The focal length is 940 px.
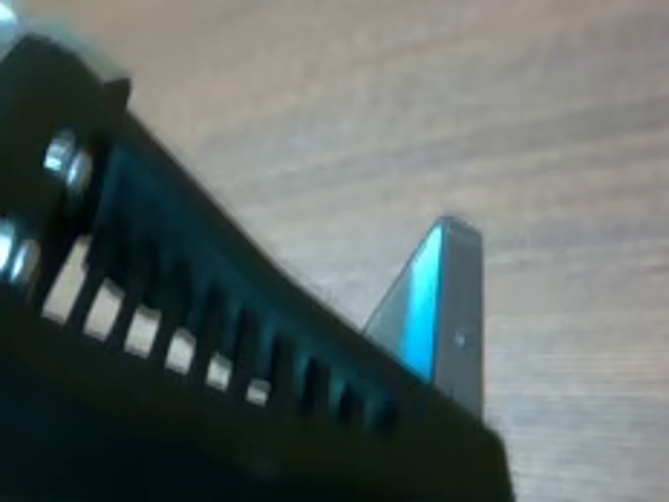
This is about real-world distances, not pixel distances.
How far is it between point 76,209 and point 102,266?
0.46 inches

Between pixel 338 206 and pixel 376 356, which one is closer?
pixel 376 356

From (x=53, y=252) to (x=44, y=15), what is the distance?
0.66 m

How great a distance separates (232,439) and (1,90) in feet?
0.15

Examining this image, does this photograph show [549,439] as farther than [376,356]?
Yes

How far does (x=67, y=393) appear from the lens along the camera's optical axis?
0.259 ft

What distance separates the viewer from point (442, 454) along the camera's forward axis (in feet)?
0.36

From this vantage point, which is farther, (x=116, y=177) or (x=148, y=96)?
(x=148, y=96)

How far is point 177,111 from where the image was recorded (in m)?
0.48

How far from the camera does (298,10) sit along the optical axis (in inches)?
18.83

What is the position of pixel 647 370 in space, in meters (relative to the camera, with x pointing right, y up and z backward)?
(0.076, -0.031, -0.261)

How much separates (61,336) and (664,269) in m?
0.22

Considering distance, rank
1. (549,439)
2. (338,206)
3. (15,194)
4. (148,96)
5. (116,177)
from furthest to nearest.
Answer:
(148,96), (338,206), (549,439), (116,177), (15,194)

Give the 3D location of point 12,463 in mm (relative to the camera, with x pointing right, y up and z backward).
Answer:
(-29, -19, -80)

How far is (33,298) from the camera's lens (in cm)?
8.8

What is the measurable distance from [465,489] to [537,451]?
0.525 feet

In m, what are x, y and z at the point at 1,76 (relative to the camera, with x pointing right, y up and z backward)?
(-0.038, 0.021, -0.104)

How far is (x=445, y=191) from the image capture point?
1.123 ft

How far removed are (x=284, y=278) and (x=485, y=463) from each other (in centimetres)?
3.1

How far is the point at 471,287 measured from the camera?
6.24 inches

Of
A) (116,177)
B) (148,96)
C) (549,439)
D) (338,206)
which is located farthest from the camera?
(148,96)

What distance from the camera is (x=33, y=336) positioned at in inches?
3.13

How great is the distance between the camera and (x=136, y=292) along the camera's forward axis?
11.5cm
